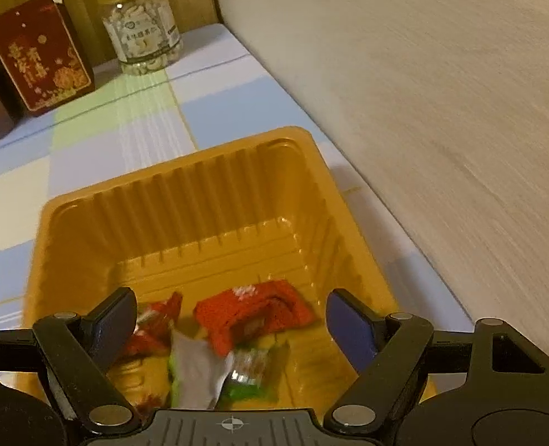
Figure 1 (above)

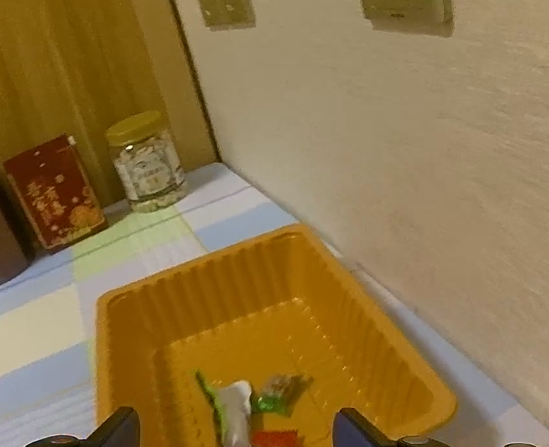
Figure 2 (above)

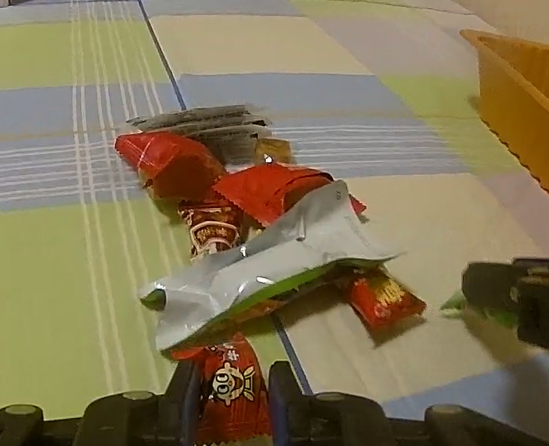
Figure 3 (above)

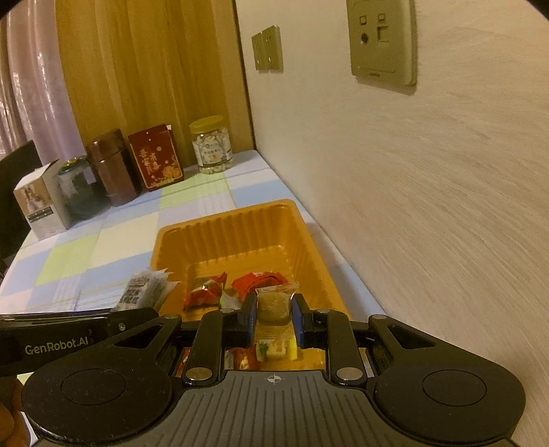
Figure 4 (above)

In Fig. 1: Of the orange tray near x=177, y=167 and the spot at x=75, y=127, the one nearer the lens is the orange tray near x=177, y=167.
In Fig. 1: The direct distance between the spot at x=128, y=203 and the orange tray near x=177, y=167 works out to 4.8 cm.
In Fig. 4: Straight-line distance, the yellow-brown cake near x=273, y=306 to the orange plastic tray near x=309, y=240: 19.1 cm.
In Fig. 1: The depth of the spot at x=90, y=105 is 51.7 cm.
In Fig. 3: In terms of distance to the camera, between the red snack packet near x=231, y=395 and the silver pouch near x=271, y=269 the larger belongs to the silver pouch.
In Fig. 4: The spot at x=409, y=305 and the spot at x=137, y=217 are 56.8 cm apart.
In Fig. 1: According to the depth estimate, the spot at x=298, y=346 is 25.9 cm from the camera.
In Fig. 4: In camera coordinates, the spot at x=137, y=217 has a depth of 54.8 cm.
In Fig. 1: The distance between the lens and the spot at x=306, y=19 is 33.0 cm.
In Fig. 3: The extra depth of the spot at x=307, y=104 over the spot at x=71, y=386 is 20.5 cm.
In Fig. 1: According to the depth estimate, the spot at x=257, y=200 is 31.9 cm from the camera.
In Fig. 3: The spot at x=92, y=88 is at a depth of 37.1 cm.
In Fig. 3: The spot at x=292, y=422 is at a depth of 9.9 cm.
